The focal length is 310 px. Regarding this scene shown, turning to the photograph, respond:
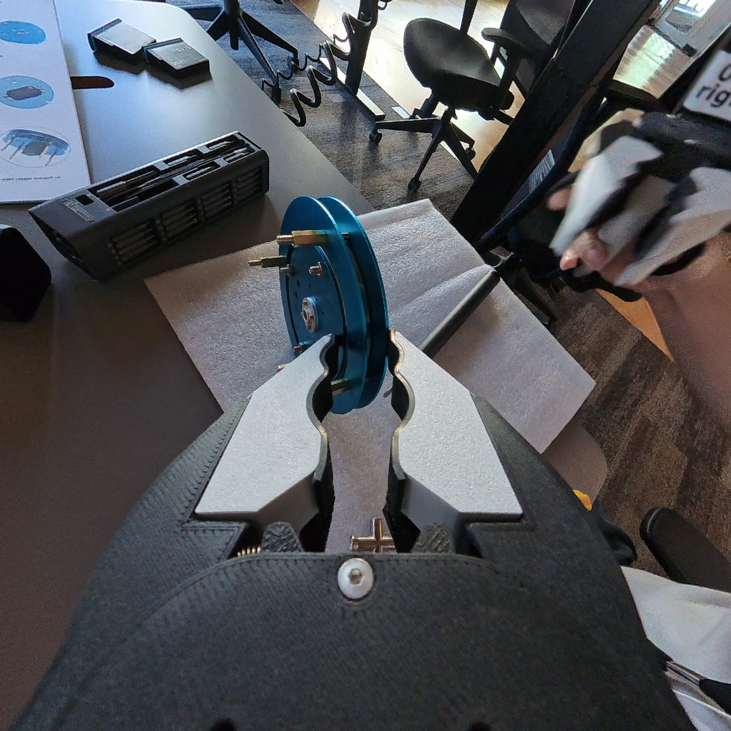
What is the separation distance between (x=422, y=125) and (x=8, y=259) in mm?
1911

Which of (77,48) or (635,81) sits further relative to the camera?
(635,81)

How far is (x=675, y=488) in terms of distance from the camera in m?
1.228

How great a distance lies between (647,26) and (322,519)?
252.68 inches

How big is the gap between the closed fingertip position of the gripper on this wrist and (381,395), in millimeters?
92

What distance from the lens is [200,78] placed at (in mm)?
352

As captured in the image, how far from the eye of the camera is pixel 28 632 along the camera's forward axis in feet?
0.448

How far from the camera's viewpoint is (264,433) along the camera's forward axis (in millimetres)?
83

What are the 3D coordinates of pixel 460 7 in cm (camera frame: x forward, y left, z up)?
(335.8, -104.4, 392.4)

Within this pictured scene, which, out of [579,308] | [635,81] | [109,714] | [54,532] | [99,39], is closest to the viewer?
[109,714]

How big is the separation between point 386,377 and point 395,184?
1.649 m

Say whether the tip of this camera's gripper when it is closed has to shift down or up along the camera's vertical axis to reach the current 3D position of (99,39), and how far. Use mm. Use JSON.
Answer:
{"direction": "up", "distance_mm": 318}

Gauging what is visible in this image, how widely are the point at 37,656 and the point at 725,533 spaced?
77.27 inches

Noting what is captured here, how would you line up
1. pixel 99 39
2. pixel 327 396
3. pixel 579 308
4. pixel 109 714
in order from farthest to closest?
pixel 579 308 → pixel 99 39 → pixel 327 396 → pixel 109 714

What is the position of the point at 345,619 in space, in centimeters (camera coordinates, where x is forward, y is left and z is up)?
(4.6, 0.3, -3.8)

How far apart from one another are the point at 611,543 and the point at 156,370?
0.499m

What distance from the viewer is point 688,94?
0.664 ft

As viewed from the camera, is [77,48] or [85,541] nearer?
[85,541]

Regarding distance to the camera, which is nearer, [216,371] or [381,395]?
[216,371]

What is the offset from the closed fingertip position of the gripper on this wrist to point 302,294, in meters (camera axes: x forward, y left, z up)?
(0.021, 0.035, 0.026)

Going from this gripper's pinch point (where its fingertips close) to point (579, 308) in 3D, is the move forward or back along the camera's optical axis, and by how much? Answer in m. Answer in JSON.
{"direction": "forward", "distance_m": 1.416}

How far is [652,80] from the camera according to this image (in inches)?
104.88

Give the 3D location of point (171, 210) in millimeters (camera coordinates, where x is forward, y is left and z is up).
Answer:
(224, 142, 113)

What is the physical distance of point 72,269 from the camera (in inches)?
8.39

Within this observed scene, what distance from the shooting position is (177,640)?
0.144 ft

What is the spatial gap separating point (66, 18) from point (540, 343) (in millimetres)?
612

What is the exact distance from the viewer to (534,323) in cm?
32.4
